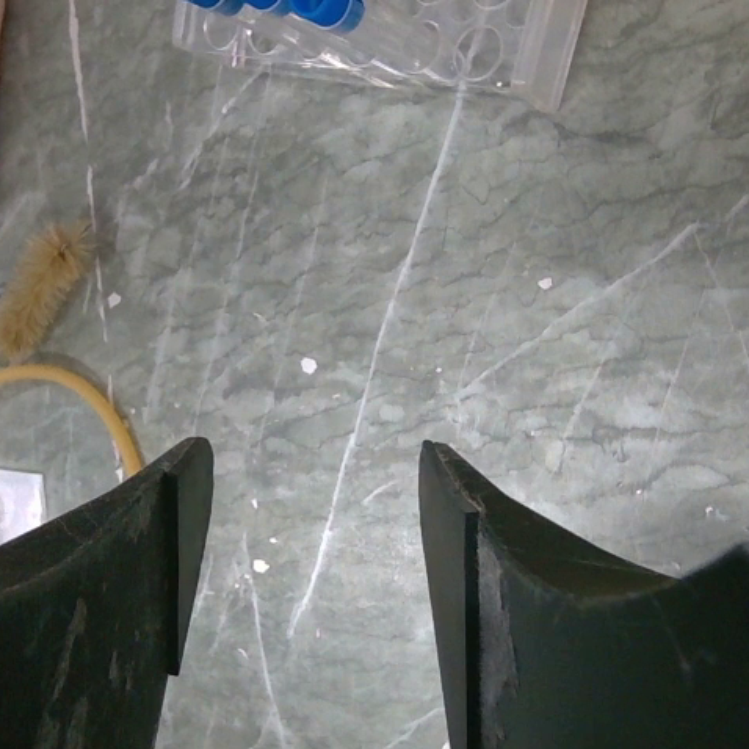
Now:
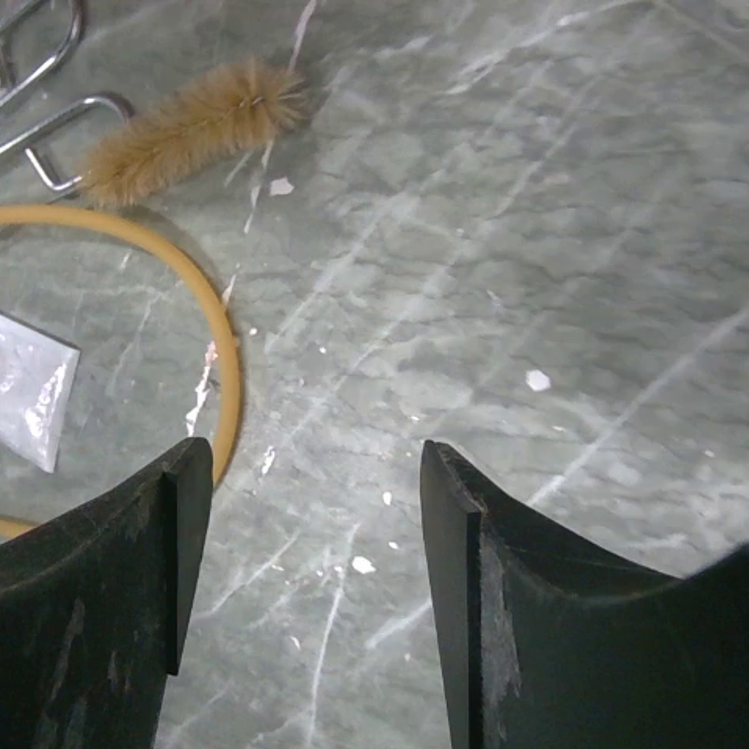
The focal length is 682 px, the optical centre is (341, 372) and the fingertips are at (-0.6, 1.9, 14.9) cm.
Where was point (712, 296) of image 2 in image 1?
[387, 249]
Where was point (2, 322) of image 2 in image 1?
out of view
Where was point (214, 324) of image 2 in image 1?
[107, 417]
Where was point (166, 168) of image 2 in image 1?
[36, 317]
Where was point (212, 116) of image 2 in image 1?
[41, 270]
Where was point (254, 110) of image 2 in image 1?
[63, 255]
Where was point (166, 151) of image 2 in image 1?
[29, 306]
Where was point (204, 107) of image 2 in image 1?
[34, 266]
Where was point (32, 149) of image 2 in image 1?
out of view
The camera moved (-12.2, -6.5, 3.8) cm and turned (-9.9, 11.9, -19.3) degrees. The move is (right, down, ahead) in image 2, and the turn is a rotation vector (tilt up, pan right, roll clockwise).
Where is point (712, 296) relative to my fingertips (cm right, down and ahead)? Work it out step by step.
Match in image 1: (387, 249)
Lens distortion: small
With the camera's turn undone = (387, 249) rotated by (9.9, -11.9, 19.3) degrees = (307, 123)
Shift in x = 307 - 712 = -405 px
Pixels from centre = 307 - 341 = -34 px
Depth = (focal length × move right - pixels from centre × move ahead) / shift = (682 × (-12.2) - (-34) × 3.8) / (-405) = (-8320.4 - (-129.2)) / (-405) = -8191.2 / (-405) = 20.2 cm
Right of the camera = (x - centre x) × depth / focal length = (712 - 341) × 20.2 / 682 = 11.0 cm
Down from the camera = (y - centre y) × depth / focal length = (296 - 372) × 20.2 / 682 = -2.3 cm
Offset = (right, down, depth) - fingertips = (11.0, -2.3, 20.2) - (-0.6, 1.9, 14.9) = (11.6, -4.2, 5.3) cm
Between the fingers? no
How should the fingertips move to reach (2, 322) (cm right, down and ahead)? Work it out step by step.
Match in image 1: out of view, so can't triangulate
Depth ≈ 30.0 cm
Right of the camera = (x - centre x) × depth / focal length = (2 - 341) × 30.0 / 682 = -14.9 cm
Down from the camera = (y - centre y) × depth / focal length = (322 - 372) × 30.0 / 682 = -2.2 cm
Offset = (right, down, depth) - fingertips = (-14.9, -2.2, 30.0) - (-0.6, 1.9, 14.9) = (-14.3, -4.1, 15.1) cm
Between the fingers? no
